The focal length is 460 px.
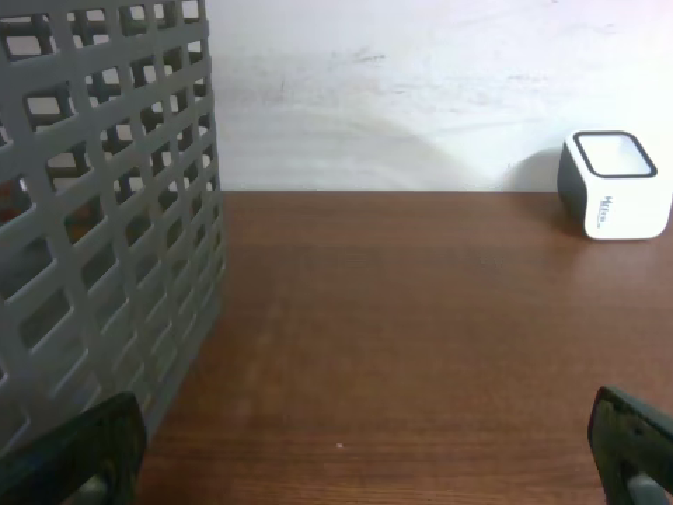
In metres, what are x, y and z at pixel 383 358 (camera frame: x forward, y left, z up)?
(0.348, -0.036, -0.081)

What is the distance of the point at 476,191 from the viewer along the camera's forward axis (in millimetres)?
614

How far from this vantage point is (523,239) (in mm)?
492

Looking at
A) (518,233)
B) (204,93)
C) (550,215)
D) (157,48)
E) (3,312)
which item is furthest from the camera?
(550,215)

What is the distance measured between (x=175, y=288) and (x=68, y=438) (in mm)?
225

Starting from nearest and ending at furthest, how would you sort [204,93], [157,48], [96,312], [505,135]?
[96,312]
[157,48]
[204,93]
[505,135]

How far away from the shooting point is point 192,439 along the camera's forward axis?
0.971 ft

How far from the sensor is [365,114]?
23.10 inches

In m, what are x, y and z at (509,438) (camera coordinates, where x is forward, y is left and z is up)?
(0.278, -0.109, -0.117)

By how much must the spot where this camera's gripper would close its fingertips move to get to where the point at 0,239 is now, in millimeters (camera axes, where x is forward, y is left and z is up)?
(58, 113, 38)

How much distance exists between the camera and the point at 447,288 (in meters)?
0.422

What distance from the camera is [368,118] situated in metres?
0.589

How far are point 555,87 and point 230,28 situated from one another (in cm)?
40.2

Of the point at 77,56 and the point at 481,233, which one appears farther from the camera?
the point at 481,233

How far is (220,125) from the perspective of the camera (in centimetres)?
62.3

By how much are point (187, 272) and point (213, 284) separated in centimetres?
6.7

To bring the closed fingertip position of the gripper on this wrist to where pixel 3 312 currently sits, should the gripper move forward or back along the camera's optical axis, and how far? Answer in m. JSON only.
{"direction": "forward", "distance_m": 0.061}

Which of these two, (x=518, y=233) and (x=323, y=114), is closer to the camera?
(x=518, y=233)

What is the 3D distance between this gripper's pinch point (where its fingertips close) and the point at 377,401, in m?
0.228

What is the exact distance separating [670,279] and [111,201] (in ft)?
1.532

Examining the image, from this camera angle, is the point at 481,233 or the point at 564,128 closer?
the point at 481,233

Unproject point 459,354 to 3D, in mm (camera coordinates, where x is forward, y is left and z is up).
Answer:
(346, -95, -79)

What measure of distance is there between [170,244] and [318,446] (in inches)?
6.13

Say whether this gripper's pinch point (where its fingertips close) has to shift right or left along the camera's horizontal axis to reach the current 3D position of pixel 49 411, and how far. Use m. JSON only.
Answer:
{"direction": "left", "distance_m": 0.117}

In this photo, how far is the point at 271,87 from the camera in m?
0.587

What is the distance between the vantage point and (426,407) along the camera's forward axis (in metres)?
0.305

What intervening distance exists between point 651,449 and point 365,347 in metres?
0.293
